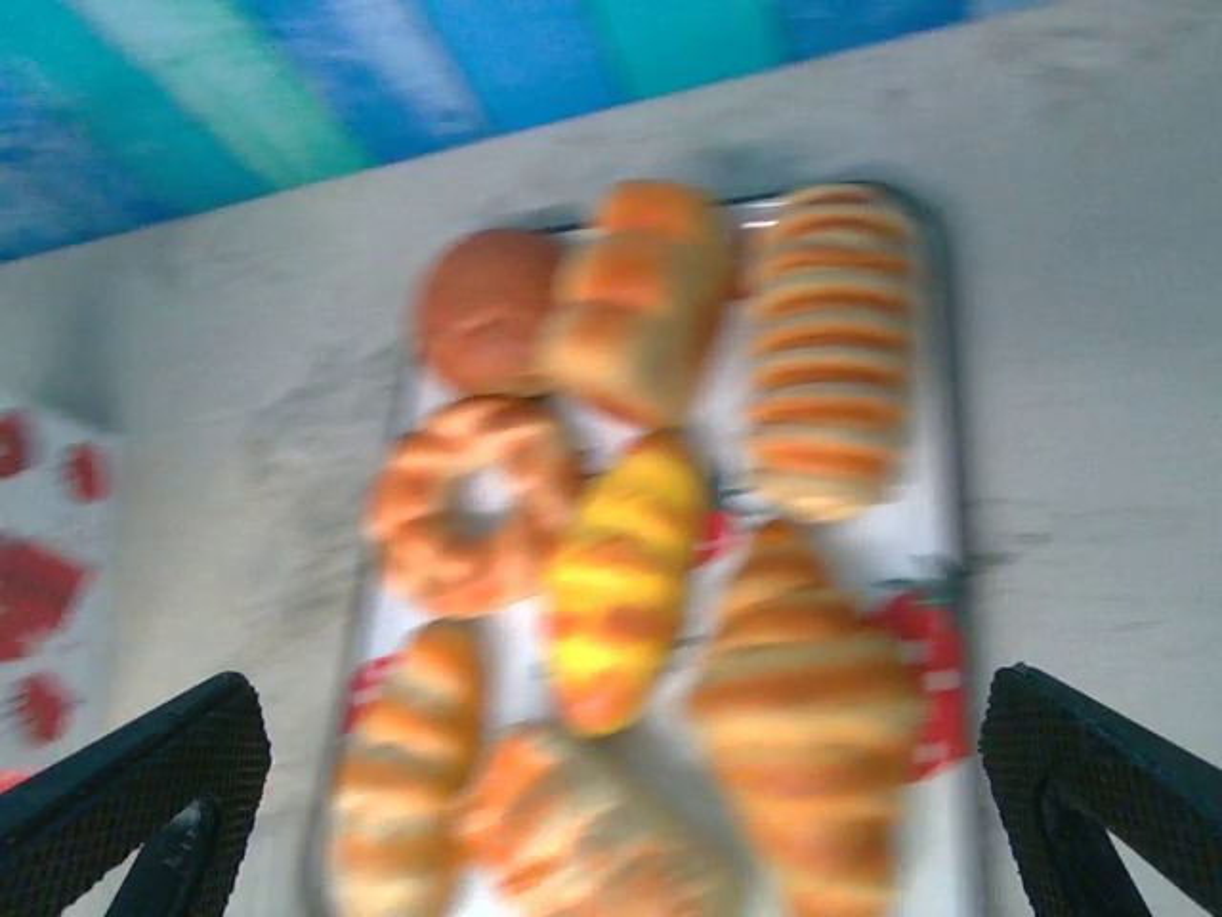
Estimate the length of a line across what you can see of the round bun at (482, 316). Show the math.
True size ≈ 8.2 cm
Opposite edges: (474, 392), (493, 229)
Size in the image = √((493 - 474)² + (392 - 229)²) = 164 px
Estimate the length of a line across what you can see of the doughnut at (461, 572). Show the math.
True size ≈ 10.6 cm
Opposite edges: (427, 610), (515, 398)
Size in the image = √((515 - 427)² + (610 - 398)²) = 230 px
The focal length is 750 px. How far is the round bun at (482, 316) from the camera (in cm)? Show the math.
Depth = focal length × true size / size in the image = 750 × 8.2 / 164 = 37.5 cm
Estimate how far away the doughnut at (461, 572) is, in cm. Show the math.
Depth = focal length × true size / size in the image = 750 × 10.6 / 230 = 34.6 cm
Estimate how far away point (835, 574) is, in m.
0.289
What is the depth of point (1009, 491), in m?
0.289
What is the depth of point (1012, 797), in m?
0.091
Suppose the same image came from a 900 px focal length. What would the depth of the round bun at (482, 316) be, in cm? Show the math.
Depth = focal length × true size / size in the image = 900 × 8.2 / 164 = 45.0 cm
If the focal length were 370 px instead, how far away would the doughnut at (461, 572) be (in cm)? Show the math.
Depth = focal length × true size / size in the image = 370 × 10.6 / 230 = 17.1 cm
